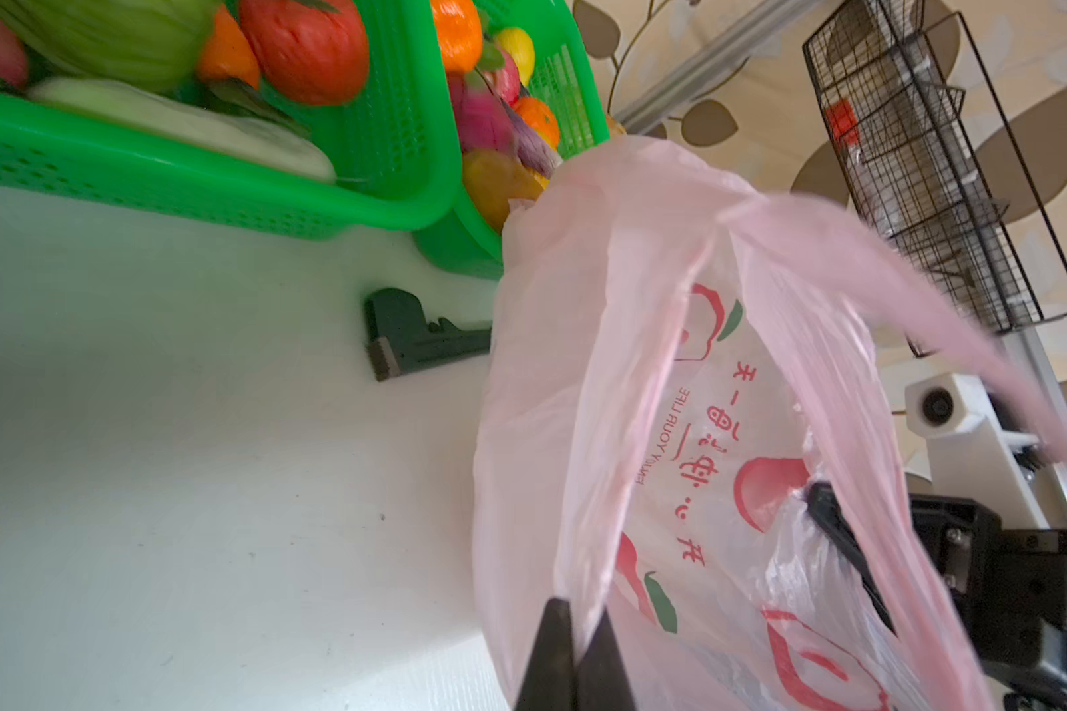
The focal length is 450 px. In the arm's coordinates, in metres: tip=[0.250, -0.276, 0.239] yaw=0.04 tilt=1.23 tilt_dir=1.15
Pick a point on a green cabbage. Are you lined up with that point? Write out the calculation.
Green cabbage: at (118, 25)
Going straight down, the gripper lands at: (204, 649)
Offset right in the picture ≈ -0.131 m
Offset up in the picture ≈ 0.215 m
Picture right, in the arm's axes = (cos(yaw), sin(yaw)) = (cos(0.04), sin(0.04)) = (0.999, 0.040)
Picture up, in the arm's axes = (-sin(yaw), cos(yaw)) = (-0.040, 0.999)
Move = offset right · picture right + offset up · picture up = -0.131 · (0.999, 0.040) + 0.215 · (-0.040, 0.999) = (-0.139, 0.210) m
Target = tip + move = (0.250, -0.276) + (-0.139, 0.210) = (0.111, -0.066) m
Length of the move = √((-0.139)² + 0.210²) = 0.252 m
Lined up (within 0.02 m)? 0.252 ≥ 0.02, so no
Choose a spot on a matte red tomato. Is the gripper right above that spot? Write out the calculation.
Matte red tomato: at (309, 44)
Going straight down, the gripper lands at: (204, 649)
Offset right in the picture ≈ -0.075 m (measured parallel to the ground, though from here the point appears right of the landing spot)
Offset up in the picture ≈ 0.293 m
Picture right, in the arm's axes = (cos(yaw), sin(yaw)) = (cos(0.04), sin(0.04)) = (0.999, 0.040)
Picture up, in the arm's axes = (-sin(yaw), cos(yaw)) = (-0.040, 0.999)
Move = offset right · picture right + offset up · picture up = -0.075 · (0.999, 0.040) + 0.293 · (-0.040, 0.999) = (-0.087, 0.290) m
Target = tip + move = (0.250, -0.276) + (-0.087, 0.290) = (0.163, 0.014) m
Length of the move = √((-0.087)² + 0.290²) = 0.303 m
Lined up (within 0.02 m)? 0.303 ≥ 0.02, so no
